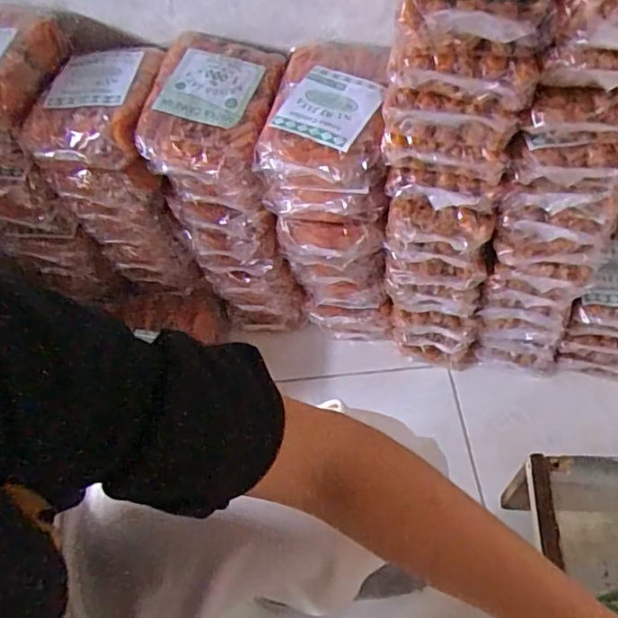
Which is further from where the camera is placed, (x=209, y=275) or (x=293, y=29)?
(x=209, y=275)

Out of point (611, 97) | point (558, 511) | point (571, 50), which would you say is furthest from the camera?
point (558, 511)

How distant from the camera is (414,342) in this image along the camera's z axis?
0.80m

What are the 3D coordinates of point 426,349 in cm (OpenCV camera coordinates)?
(17.7, 6.2, 83.2)

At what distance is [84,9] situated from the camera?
670 mm

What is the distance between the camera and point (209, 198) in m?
0.65

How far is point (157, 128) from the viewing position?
0.60m

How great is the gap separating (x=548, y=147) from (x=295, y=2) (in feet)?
1.10

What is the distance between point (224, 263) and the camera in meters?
0.76

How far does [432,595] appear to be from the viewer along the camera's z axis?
26.72 inches

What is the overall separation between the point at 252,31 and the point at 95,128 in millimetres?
224

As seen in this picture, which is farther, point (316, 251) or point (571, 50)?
point (316, 251)

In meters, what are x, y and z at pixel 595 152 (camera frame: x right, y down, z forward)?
(0.263, -0.144, 0.508)

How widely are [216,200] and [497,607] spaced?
0.51 metres

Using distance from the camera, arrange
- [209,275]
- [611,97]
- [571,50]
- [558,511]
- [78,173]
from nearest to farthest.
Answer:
[571,50]
[611,97]
[558,511]
[78,173]
[209,275]

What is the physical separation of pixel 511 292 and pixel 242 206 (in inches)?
13.67

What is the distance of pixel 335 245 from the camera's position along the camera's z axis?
2.128 feet

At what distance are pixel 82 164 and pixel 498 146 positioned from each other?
0.45m

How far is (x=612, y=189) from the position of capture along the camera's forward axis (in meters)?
0.54

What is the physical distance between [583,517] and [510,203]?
1.082 feet

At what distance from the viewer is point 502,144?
1.687 feet

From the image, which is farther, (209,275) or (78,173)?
(209,275)

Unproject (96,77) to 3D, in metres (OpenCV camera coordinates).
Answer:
(-0.247, -0.269, 0.642)
